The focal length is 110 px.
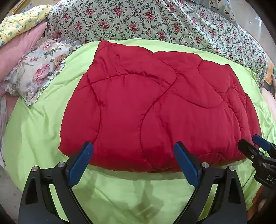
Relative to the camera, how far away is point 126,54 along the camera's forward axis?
0.703 feet

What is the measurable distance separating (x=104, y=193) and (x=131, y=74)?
0.233 metres

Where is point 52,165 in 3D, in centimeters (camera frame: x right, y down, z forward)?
(-18.2, 12.0, 16.8)

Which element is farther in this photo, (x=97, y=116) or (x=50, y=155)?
(x=50, y=155)

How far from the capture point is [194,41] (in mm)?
404

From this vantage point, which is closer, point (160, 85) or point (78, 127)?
point (78, 127)

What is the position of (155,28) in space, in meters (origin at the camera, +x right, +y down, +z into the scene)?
(0.109, -0.408, 0.385)

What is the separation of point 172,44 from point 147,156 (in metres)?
0.524

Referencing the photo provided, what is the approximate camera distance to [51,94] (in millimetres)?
301

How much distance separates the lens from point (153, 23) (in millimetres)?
363

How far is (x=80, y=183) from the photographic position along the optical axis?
0.158 meters

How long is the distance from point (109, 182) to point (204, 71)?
320 mm

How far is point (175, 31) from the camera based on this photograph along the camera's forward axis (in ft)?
1.262

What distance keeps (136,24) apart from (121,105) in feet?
1.520

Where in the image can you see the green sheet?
(39, 130)

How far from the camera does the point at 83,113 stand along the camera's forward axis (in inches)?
6.11

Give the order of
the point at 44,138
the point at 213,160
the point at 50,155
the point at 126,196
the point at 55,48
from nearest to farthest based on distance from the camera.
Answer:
the point at 213,160
the point at 126,196
the point at 50,155
the point at 44,138
the point at 55,48

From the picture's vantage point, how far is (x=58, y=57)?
1.182 feet
